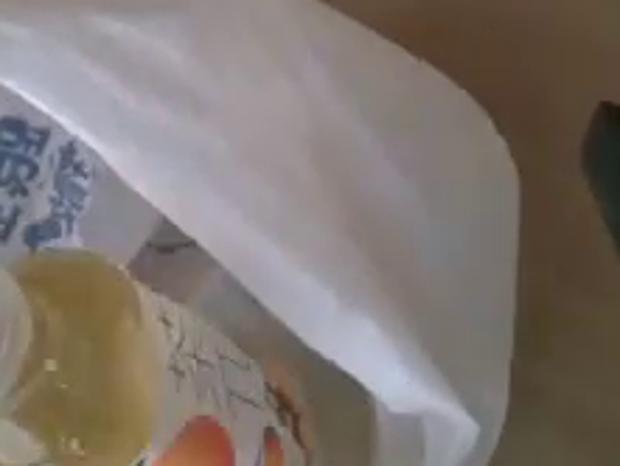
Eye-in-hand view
the yellow-drink bottle at [54, 374]/the surface at [598, 88] farther from lens: the surface at [598, 88]
distance from camera to the bag at [293, 138]: 0.276 m
the surface at [565, 116] depth value: 0.367 m
the surface at [32, 394] or the surface at [18, 144] in front: the surface at [32, 394]
the surface at [439, 442] depth from viewpoint: 0.279 m
